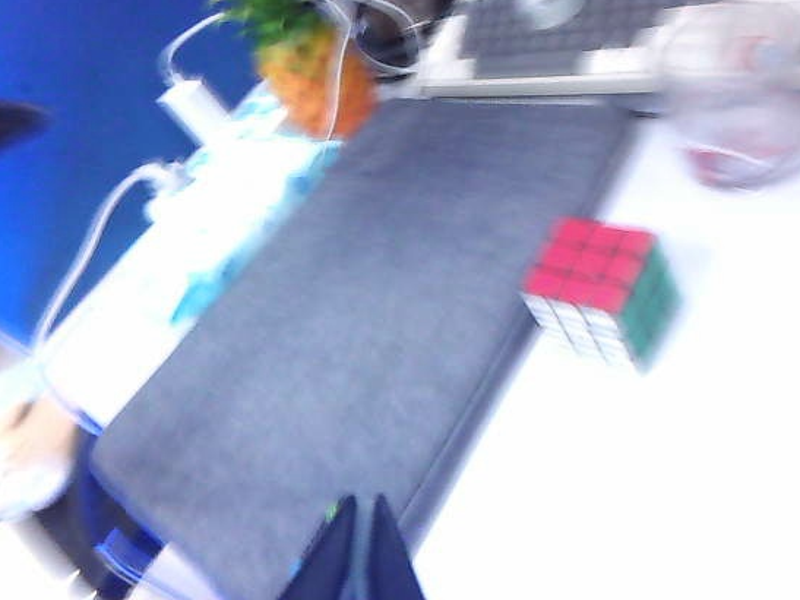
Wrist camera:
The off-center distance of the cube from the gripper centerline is ninety-four millimetres right.
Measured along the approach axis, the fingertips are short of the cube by two hundred twenty-one millimetres.
